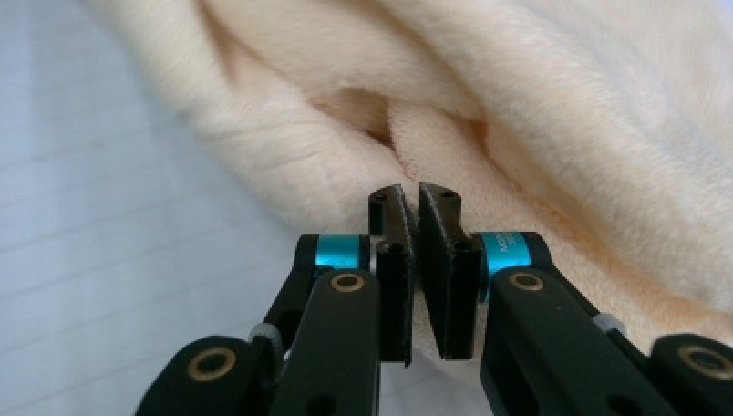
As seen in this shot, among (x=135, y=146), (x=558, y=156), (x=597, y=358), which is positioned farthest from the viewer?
(x=135, y=146)

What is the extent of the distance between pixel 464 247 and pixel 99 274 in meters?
0.14

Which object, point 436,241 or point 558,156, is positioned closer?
point 436,241

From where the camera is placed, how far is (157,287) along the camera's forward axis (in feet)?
0.47

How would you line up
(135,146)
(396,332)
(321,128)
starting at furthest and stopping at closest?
1. (135,146)
2. (321,128)
3. (396,332)

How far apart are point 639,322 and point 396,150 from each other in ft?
0.30

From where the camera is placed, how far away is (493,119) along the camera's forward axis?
0.12m

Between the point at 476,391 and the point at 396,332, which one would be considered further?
the point at 476,391

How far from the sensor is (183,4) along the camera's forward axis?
143mm

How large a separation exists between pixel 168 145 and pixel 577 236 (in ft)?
0.53

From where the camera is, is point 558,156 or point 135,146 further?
point 135,146

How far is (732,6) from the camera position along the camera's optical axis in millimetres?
226

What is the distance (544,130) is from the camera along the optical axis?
4.32 inches

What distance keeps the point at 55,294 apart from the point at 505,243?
153mm

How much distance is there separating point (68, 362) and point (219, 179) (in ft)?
0.26

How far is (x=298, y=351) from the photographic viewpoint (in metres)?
0.06

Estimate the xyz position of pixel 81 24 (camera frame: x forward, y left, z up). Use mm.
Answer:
(203, 147, 95)

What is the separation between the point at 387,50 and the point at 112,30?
157mm

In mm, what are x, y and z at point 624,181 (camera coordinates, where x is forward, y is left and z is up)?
(103, -68, 7)

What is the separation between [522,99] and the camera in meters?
0.11

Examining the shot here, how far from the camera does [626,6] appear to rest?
21.7cm

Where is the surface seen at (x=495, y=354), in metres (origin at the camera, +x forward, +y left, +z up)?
(0.073, -0.024, -0.027)

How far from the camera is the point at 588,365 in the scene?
5.2 centimetres
